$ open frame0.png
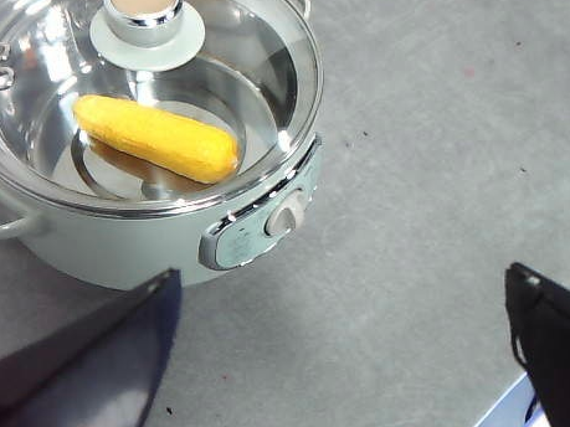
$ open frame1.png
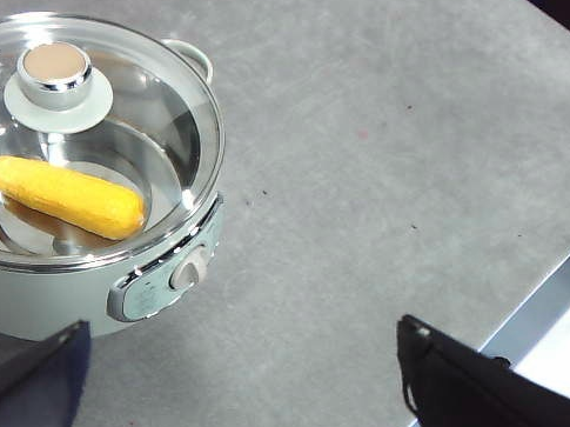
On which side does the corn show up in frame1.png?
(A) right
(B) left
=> B
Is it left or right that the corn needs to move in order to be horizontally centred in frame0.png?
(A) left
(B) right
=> B
